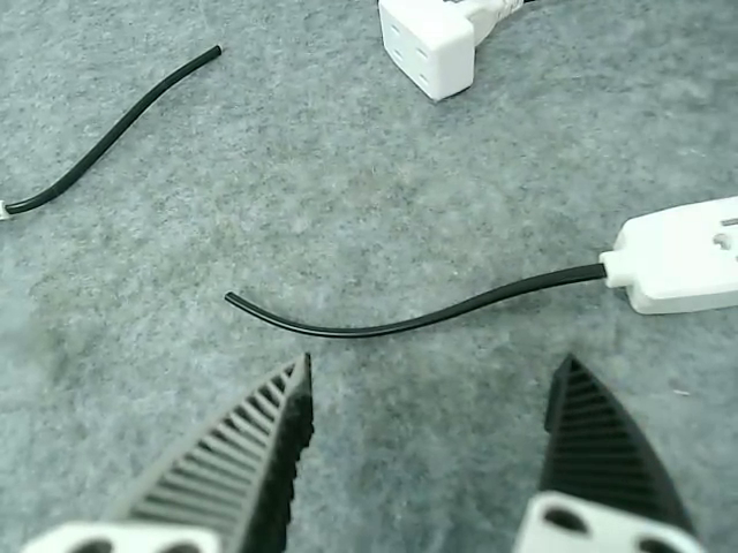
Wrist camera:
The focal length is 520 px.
whats closer to the camera the white connector located at column 680, row 265 or the spot at pixel column 548, row 59
Return JSON. Answer: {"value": "white connector located at column 680, row 265"}
whats closer to the camera the white socket block located at column 432, row 47 or the spot at pixel column 404, row 502
Return JSON. Answer: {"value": "spot at pixel column 404, row 502"}
whats closer to the camera the spot at pixel column 276, row 459 or the spot at pixel column 183, row 334
Return JSON. Answer: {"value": "spot at pixel column 276, row 459"}
whats closer to the camera the spot at pixel column 531, row 315 or the spot at pixel column 205, row 295
Return JSON. Answer: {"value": "spot at pixel column 531, row 315"}
What is the true 3D distance from the white socket block located at column 432, row 47 to the white connector located at column 680, row 265 in centimetres? Return JSON. Answer: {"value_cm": 11.8}
